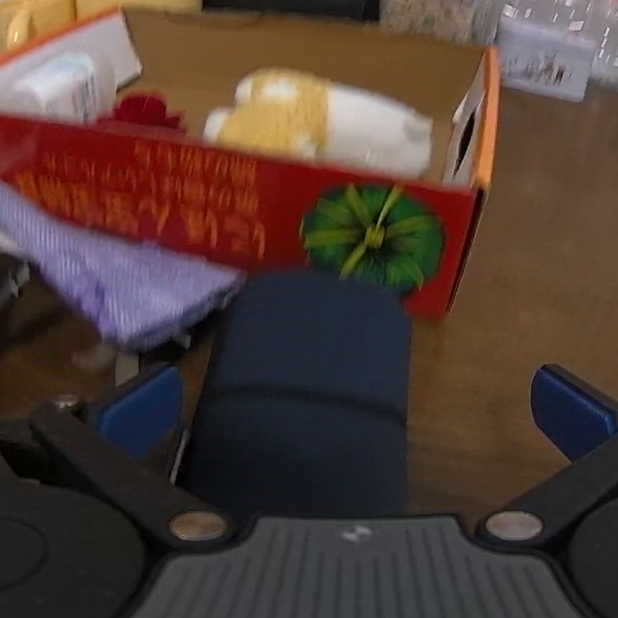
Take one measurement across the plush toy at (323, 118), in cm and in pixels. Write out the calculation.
Real span: about 11.2 cm
Edges: (237, 104), (432, 137)
Span in the image = sqrt((432 - 237)^2 + (137 - 104)^2) = 198 px
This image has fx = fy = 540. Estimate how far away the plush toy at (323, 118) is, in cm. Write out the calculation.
Distance = focal length * real span / span in the image = 540 * 11.2 / 198 = 30.5 cm
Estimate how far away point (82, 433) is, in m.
0.074
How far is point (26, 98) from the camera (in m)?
0.268
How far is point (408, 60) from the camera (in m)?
0.394
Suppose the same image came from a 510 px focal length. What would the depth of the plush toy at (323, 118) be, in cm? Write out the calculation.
Distance = focal length * real span / span in the image = 510 * 11.2 / 198 = 28.8 cm
